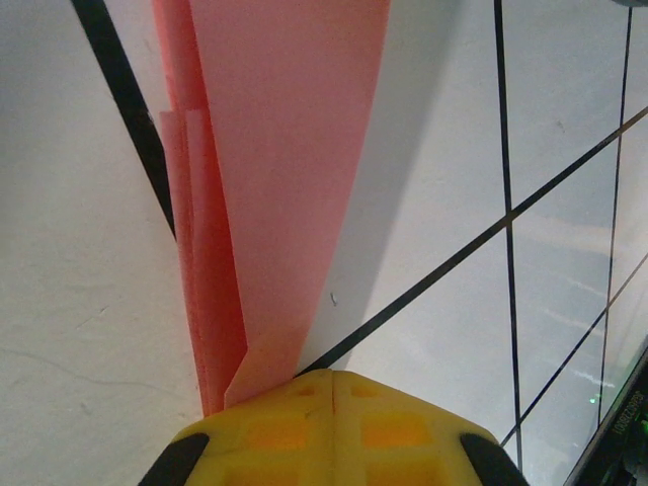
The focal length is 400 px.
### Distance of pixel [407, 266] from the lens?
105 millimeters

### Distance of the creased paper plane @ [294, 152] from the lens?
75 millimeters

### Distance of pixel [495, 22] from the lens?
108 millimeters

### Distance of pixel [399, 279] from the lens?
104 millimeters

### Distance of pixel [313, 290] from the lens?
85 millimeters

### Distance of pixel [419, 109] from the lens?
96 millimeters

